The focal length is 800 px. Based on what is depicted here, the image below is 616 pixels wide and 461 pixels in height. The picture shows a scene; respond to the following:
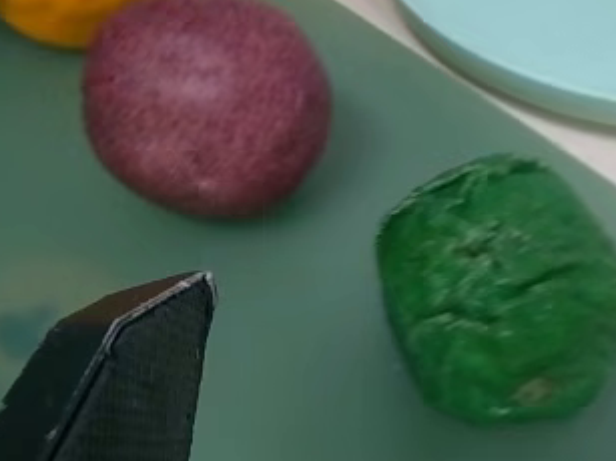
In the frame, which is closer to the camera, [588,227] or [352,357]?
[588,227]

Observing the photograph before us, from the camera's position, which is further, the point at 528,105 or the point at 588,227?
the point at 528,105

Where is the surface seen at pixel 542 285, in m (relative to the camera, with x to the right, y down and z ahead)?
(0.048, 0.011, 0.156)

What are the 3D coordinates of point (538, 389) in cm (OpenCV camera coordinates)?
(4.7, 3.3, 15.7)

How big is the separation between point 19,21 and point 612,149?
0.194 metres

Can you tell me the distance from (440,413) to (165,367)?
0.388 feet

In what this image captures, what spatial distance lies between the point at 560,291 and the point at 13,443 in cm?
11.7

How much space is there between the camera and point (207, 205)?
0.671ft

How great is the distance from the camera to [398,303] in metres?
0.169

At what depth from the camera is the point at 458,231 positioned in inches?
6.37

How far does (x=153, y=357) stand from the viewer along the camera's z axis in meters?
0.083

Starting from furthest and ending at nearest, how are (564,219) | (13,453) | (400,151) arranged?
(400,151) → (564,219) → (13,453)

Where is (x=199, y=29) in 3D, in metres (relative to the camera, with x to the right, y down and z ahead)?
(-0.026, -0.049, 0.199)

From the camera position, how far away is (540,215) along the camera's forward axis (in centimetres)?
16.3

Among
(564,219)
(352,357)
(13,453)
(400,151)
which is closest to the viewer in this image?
(13,453)

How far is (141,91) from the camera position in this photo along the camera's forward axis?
0.196m

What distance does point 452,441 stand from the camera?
0.185 m

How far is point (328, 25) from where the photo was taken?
0.981 feet

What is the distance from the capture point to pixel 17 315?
215 millimetres

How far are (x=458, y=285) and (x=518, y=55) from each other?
15.5cm

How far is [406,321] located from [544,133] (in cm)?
12.0

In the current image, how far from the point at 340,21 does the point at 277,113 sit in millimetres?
117

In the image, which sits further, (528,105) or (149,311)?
(528,105)
